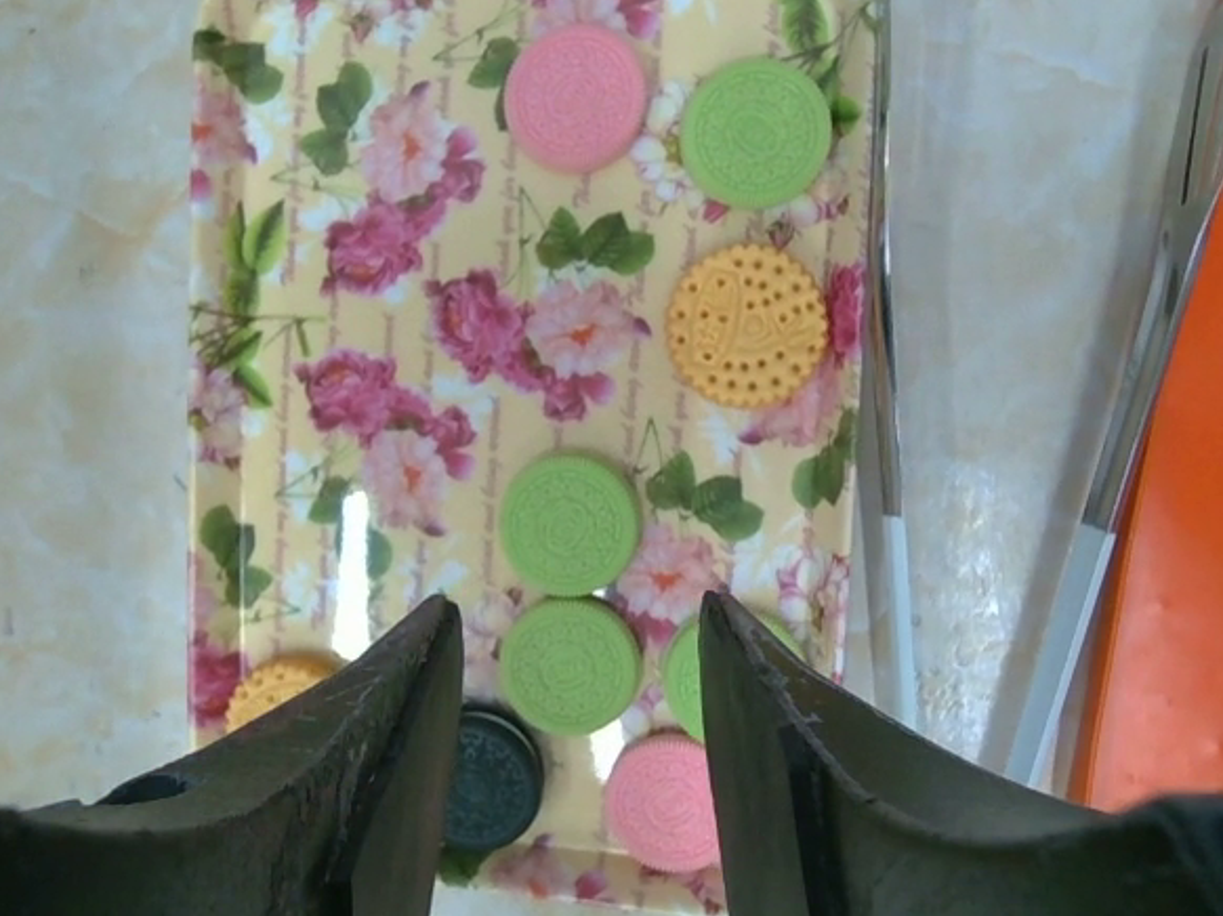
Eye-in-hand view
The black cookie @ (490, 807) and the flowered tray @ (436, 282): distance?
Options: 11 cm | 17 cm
17 cm
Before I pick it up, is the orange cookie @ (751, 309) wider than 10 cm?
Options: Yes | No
No
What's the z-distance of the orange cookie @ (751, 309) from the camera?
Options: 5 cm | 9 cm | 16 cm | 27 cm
27 cm
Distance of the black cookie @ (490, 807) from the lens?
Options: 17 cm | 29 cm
29 cm
